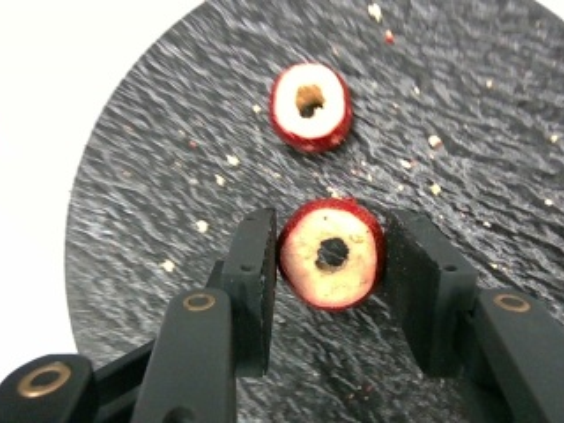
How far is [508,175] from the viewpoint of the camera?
0.122 meters

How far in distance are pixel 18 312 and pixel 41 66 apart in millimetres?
130

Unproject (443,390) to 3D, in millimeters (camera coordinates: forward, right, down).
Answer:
(121, 52, 58)

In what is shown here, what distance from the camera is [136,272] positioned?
16.0 centimetres

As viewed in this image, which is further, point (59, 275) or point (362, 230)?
point (59, 275)

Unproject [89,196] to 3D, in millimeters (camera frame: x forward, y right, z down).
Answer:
(163, -81, -6)

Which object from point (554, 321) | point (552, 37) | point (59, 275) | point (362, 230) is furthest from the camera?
point (59, 275)

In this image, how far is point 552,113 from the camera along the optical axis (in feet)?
0.384

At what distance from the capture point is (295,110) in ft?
0.431

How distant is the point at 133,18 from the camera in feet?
0.641

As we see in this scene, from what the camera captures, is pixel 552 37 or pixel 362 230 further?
pixel 552 37

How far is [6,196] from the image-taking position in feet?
0.676

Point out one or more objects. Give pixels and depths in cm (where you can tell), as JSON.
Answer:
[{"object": "plate", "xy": [543, 133], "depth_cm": 11.8}, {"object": "round slice", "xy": [330, 256]}]

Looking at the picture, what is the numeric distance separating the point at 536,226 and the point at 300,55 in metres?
0.104

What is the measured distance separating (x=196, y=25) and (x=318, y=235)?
0.382ft

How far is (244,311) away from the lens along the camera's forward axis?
7.3cm

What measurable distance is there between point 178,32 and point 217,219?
0.258ft

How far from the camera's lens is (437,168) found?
0.432 feet
